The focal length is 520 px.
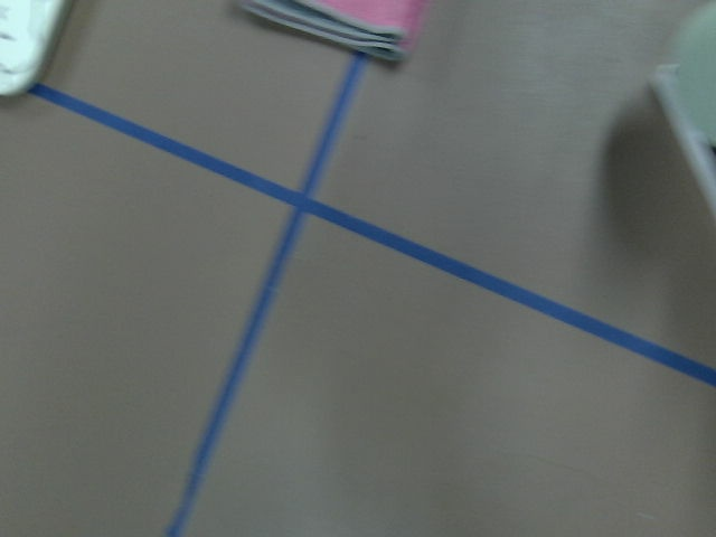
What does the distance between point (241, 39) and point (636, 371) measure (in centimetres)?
34.9

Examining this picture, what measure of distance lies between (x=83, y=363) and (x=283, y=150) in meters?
0.219

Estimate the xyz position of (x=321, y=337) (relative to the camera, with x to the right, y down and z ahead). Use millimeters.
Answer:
(-25, 49, 359)

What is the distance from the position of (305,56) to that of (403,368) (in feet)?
0.745

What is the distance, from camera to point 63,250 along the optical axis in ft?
1.277

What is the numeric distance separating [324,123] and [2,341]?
298 mm

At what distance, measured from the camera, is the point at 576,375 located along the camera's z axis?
33.4 cm

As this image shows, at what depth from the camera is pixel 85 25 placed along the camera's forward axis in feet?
1.262

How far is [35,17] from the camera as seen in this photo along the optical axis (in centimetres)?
38.6

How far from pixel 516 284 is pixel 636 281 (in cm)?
7.4

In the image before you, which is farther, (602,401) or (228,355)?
(228,355)

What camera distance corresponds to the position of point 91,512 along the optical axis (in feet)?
1.263

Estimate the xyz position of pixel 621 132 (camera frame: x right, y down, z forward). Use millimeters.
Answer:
(169, -86, 331)

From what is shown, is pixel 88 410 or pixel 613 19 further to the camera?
pixel 88 410

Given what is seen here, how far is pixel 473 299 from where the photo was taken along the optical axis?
343 mm

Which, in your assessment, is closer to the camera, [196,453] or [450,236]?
[450,236]

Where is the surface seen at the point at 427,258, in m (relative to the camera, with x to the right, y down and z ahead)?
(0.047, -0.005, 0.349)

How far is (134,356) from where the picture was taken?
38.1cm

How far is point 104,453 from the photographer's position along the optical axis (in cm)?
38.4

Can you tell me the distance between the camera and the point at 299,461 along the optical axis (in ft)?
1.184

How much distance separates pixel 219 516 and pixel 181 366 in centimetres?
11.1
